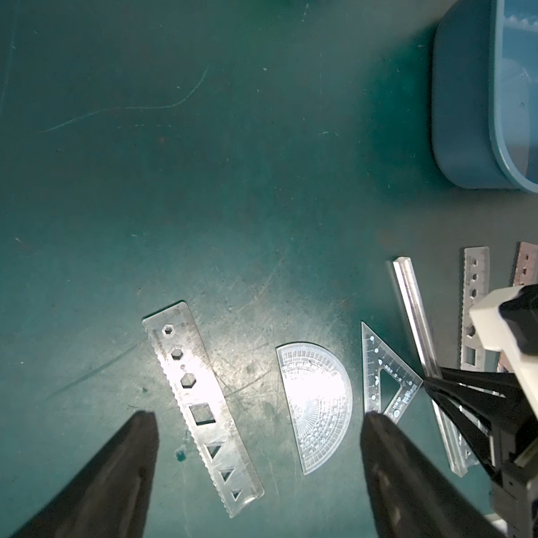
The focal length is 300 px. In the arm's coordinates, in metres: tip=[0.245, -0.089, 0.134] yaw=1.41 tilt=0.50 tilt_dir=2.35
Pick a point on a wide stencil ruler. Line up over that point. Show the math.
Wide stencil ruler: pixel (173, 333)
Spot straight below the gripper: (207, 324)
Gap right in the picture ≈ -0.023 m
Gap up in the picture ≈ -0.003 m
Picture right, in the arm's axes = (cos(yaw), sin(yaw)) = (cos(1.41), sin(1.41)) = (0.160, 0.987)
Picture up, in the arm's axes = (-sin(yaw), cos(yaw)) = (-0.987, 0.160)
Move = gap right × picture right + gap up × picture up = -0.023 × (0.160, 0.987) + (-0.003) × (-0.987, 0.160) = (-0.001, -0.023) m
Target = tip + move = (0.245, -0.089) + (-0.001, -0.023) = (0.244, -0.112) m
Length of the move = √((-0.001)² + (-0.023)²) = 0.023 m
Lined up before moving (within 0.02 m)? 0.023 ≥ 0.02, so no
